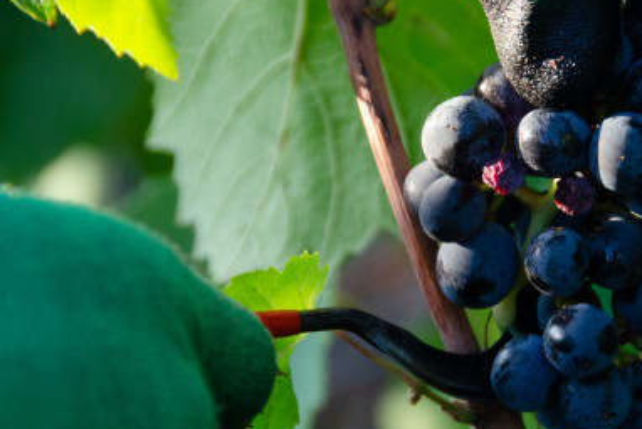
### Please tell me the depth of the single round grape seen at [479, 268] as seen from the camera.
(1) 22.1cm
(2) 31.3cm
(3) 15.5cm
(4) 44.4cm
(2) 31.3cm

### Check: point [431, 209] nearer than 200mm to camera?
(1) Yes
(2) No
(2) No

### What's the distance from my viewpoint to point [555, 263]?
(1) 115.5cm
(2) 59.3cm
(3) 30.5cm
(3) 30.5cm

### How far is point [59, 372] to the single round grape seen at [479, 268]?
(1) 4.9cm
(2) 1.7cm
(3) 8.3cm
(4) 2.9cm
(3) 8.3cm

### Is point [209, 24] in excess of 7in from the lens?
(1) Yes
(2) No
(1) Yes

